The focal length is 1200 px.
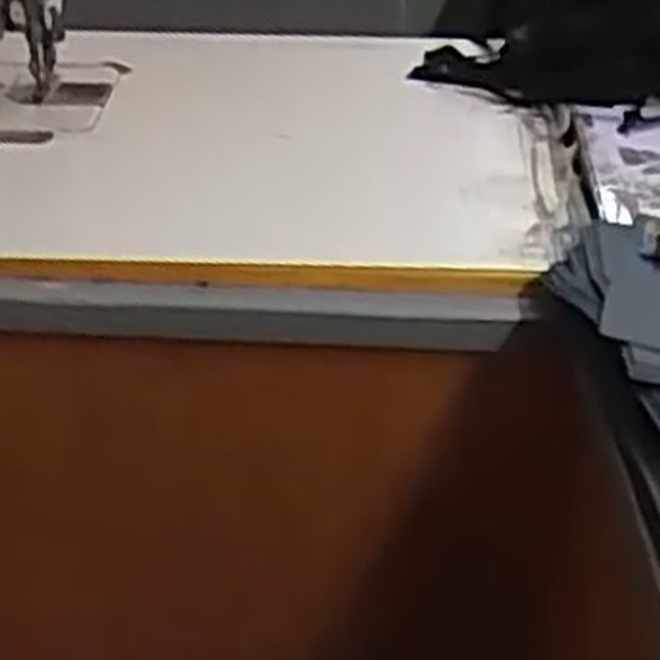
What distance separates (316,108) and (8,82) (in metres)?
0.309

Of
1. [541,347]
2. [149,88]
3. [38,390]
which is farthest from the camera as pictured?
[149,88]

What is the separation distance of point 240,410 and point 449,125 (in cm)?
40.9

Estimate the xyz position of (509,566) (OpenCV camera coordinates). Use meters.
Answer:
(0.139, 0.184, 0.933)

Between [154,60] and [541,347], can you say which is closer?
[541,347]

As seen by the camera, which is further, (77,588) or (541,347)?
(77,588)

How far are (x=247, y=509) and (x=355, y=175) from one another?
0.397 metres

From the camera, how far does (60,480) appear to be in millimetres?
968

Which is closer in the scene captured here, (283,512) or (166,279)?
(166,279)

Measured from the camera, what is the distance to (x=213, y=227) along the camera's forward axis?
3.984 feet

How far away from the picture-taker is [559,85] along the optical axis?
1.156 meters

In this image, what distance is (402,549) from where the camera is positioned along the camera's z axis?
950 millimetres

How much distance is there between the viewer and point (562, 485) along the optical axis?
0.882 metres

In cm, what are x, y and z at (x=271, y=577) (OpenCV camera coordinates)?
(-4.9, 20.5, 98.9)

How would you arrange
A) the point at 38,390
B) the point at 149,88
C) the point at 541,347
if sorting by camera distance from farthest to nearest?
the point at 149,88 → the point at 38,390 → the point at 541,347

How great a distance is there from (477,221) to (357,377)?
193mm

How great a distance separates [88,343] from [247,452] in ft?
0.495

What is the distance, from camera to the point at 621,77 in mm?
1159

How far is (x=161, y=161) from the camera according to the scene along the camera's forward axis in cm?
115.3

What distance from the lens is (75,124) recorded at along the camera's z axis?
1.085 m

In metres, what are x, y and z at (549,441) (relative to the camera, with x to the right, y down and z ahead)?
(0.158, 0.081, 0.866)

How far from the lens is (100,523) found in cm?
98.5

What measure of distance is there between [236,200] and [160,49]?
0.179 meters
